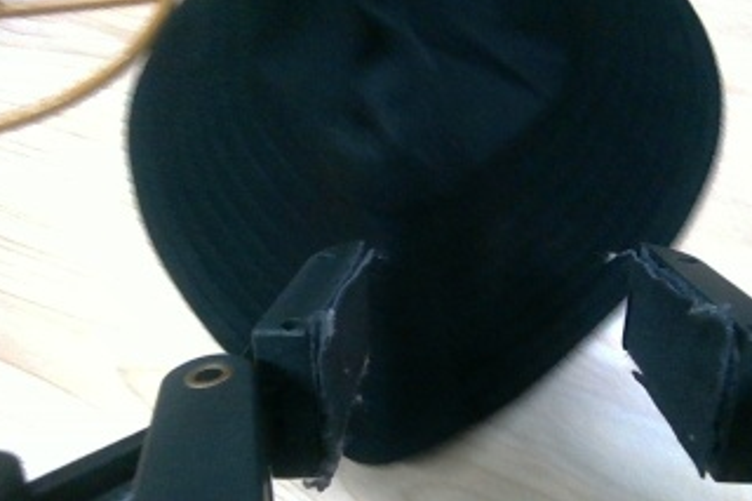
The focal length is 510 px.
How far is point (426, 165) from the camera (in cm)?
18.5
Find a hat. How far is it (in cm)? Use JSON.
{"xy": [464, 121], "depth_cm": 19.5}
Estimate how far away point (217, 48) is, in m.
0.218
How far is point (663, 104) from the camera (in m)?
0.209
